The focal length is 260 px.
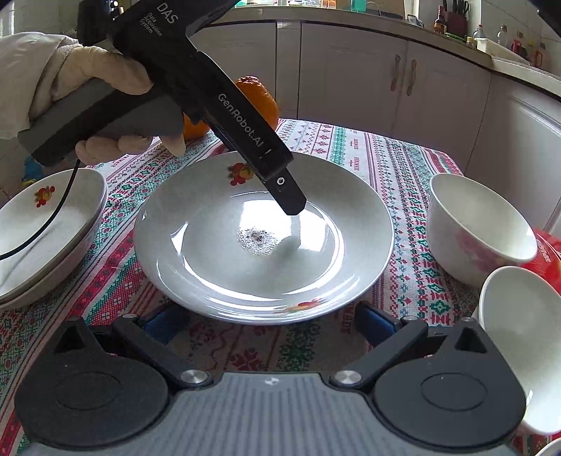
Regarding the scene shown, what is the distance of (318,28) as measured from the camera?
0.667 m

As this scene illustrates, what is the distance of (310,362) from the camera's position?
130 mm

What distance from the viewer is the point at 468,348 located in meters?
0.067

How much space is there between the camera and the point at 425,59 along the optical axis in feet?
2.087

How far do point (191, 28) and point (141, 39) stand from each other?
0.107ft

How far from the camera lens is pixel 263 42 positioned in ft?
2.422

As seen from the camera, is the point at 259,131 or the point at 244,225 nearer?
the point at 259,131

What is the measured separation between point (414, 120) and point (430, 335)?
39.54 inches

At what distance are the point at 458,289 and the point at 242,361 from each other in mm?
166

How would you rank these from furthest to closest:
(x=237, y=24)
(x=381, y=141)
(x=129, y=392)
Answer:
(x=237, y=24), (x=381, y=141), (x=129, y=392)

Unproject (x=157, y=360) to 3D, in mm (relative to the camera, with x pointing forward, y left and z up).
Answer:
(62, 31, -33)

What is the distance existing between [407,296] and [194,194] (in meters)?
0.188

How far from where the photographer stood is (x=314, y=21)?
651 mm

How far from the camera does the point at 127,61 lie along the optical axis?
11.1 cm

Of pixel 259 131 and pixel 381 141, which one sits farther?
pixel 381 141

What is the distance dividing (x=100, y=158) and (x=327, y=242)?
173 millimetres

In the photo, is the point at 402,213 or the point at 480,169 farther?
the point at 480,169

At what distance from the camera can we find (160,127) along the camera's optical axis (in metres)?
0.160

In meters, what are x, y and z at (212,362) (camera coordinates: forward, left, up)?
(0.128, 0.032, -0.066)

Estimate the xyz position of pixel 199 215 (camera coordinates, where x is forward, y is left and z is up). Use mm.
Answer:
(210, 60, 21)

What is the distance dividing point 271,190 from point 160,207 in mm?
82

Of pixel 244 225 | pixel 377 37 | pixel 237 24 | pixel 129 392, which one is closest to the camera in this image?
pixel 129 392

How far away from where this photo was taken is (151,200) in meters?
0.171
